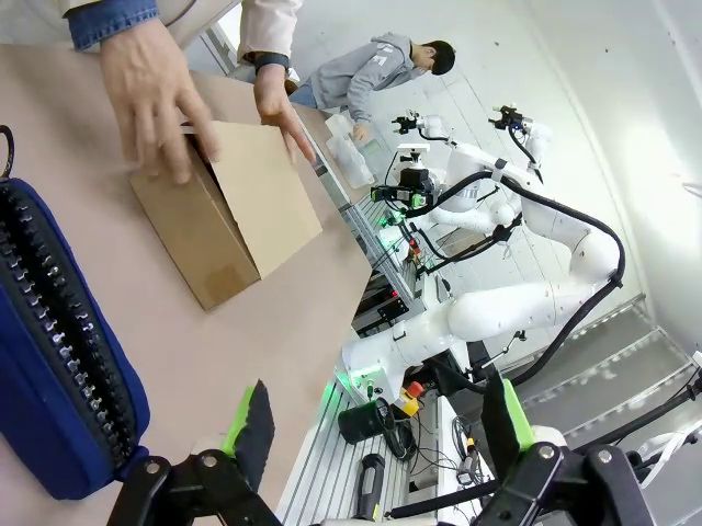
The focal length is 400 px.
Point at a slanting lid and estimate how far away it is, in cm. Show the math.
Location: (264, 192)
Opposite edges: (234, 123), (291, 255)
Size in the image = √((291 − 234)² + (255 − 123)²) = 144 px
True size ≈ 17.4 cm
Distance = focal length × true size / size in the image = 400 × 17.4 / 144 = 48.3 cm
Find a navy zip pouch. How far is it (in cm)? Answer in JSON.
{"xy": [74, 408], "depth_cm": 15.8}
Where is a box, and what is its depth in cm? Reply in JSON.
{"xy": [230, 225], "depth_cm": 39.1}
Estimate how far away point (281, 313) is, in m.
0.574
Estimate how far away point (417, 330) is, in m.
0.927
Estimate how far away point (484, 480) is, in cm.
111.2
